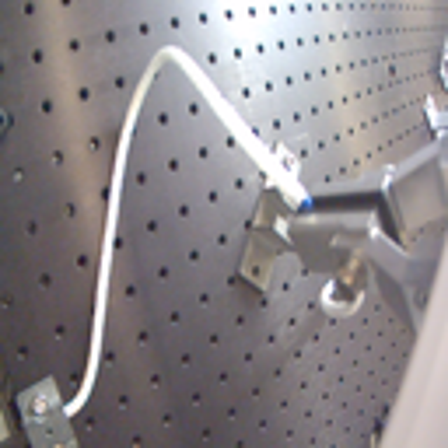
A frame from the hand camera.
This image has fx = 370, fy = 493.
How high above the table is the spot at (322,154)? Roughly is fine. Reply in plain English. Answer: The spot at (322,154) is 0 in above the table.
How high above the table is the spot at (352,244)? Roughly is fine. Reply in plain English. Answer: The spot at (352,244) is 6 in above the table.
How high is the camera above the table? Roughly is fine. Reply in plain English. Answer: The lens's height over the table is 9 in.
